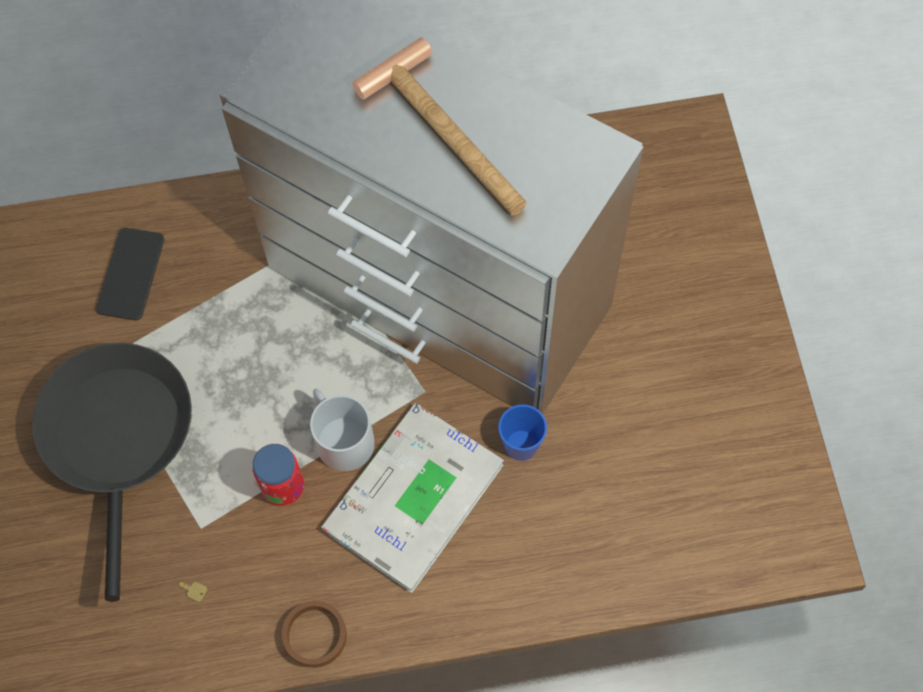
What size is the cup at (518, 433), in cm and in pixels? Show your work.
Physical span ≈ 8.0 cm
Edge pixels: (509, 454), (532, 407)
Span in pixels = √((532 − 509)² + (454 − 407)²) = 52 px
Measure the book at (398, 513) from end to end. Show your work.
Physical span ≈ 23.9 cm
Edge pixels: (365, 561), (458, 431)
Span in pixels = √((458 − 365)² + (561 − 431)²) = 160 px
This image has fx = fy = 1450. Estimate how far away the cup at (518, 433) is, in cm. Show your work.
Depth = focal length × physical span ÷ span in pixels = 1450 × 8.0 ÷ 52 = 223.1 cm
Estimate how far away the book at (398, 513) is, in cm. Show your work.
Depth = focal length × physical span ÷ span in pixels = 1450 × 23.9 ÷ 160 = 216.6 cm
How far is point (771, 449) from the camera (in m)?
2.20
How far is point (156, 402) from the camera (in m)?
2.23
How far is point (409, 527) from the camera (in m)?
2.13
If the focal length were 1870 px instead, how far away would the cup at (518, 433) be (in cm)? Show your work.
Depth = focal length × physical span ÷ span in pixels = 1870 × 8.0 ÷ 52 = 287.7 cm
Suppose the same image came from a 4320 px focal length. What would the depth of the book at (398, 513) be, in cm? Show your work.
Depth = focal length × physical span ÷ span in pixels = 4320 × 23.9 ÷ 160 = 645.3 cm
